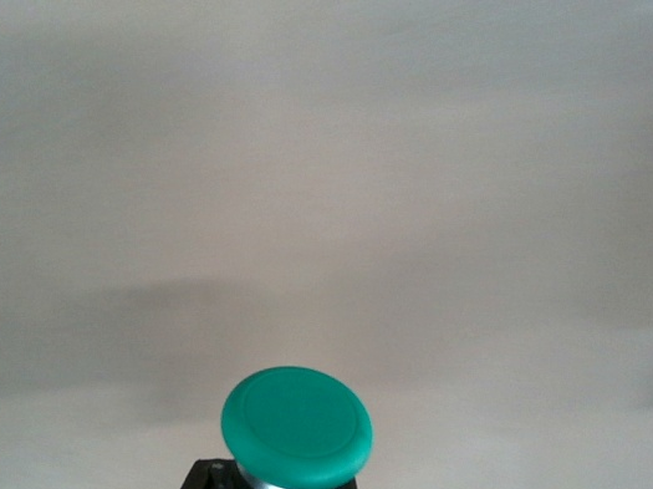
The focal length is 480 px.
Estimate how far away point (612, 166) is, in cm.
20.9
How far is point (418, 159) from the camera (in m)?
0.195
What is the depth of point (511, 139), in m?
0.195
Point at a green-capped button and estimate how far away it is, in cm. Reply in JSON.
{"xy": [295, 426], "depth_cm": 12.6}
